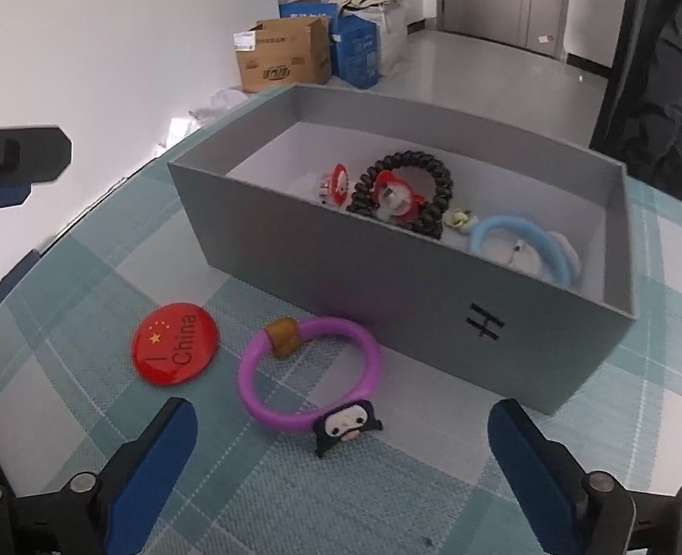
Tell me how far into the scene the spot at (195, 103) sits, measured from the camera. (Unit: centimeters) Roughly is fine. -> It's about 103cm away.
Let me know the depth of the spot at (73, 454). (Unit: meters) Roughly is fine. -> It's 0.12m away.
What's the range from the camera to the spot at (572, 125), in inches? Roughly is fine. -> The camera is 45in from the spot at (572, 125).
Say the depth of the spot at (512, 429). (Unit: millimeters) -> Around 83mm.
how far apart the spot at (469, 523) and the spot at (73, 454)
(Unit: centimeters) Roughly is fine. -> roughly 16cm
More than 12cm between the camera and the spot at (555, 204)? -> yes
